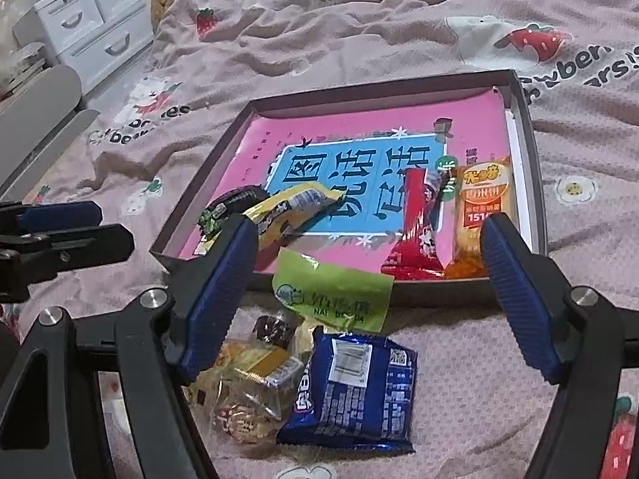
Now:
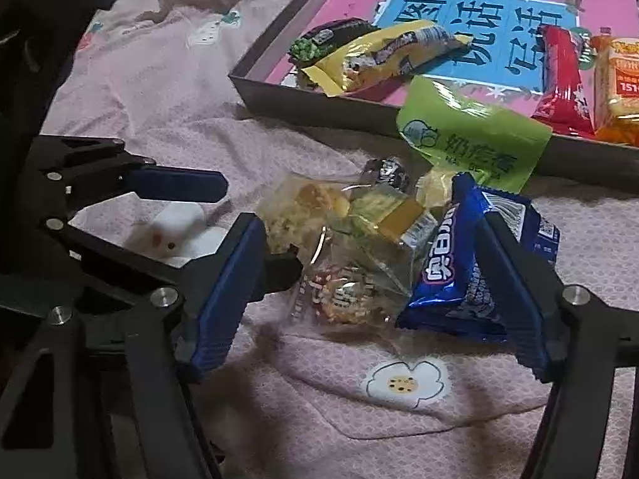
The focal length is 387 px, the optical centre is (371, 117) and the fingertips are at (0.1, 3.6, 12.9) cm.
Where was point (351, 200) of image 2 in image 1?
[239, 353]
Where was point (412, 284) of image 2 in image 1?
[283, 413]
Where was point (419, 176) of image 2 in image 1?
[297, 327]
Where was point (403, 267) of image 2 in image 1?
[272, 401]
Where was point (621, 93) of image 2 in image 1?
[468, 225]
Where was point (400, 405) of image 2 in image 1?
out of view
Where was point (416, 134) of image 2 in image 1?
[287, 295]
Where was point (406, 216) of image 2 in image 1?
[273, 362]
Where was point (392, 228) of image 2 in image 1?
[259, 373]
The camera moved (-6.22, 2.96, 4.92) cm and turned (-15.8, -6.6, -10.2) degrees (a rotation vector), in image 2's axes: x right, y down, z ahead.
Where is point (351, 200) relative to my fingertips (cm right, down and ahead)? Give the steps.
In image 1: (239, 353)
Lens distortion: too large to triangulate
Estimated depth ≈ 17.3 cm
Right of the camera = (x - centre x) × depth / focal length = (351 - 371) × 17.3 / 387 = -0.9 cm
Down from the camera = (y - centre y) × depth / focal length = (200 - 117) × 17.3 / 387 = 3.7 cm
From the fingertips = (right, down, depth) - fingertips = (-0.9, 3.7, 17.3) - (0.1, 3.6, 12.9) = (-1.0, 0.1, 4.4) cm
Between the fingers? no
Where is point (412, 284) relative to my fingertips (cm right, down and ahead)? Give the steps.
In image 1: (283, 413)
Lens distortion: too large to triangulate
Estimated depth ≈ 14.3 cm
Right of the camera ≈ 1.6 cm
Down from the camera ≈ 6.6 cm
From the fingertips = (right, down, depth) - fingertips = (1.6, 6.6, 14.3) - (0.1, 3.6, 12.9) = (1.5, 3.0, 1.4) cm
Between the fingers? no
